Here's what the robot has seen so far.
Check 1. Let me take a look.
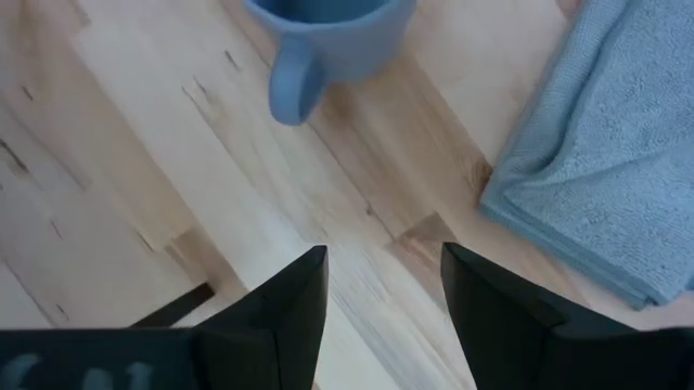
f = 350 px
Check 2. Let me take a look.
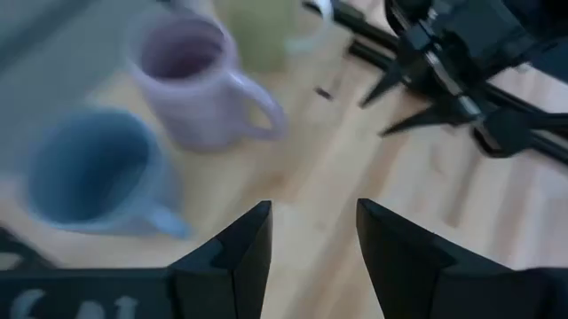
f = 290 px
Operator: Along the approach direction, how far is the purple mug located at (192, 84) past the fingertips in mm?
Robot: 110
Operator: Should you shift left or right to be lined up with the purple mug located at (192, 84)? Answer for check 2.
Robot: left
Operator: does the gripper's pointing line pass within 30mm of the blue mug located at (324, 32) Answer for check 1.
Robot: No
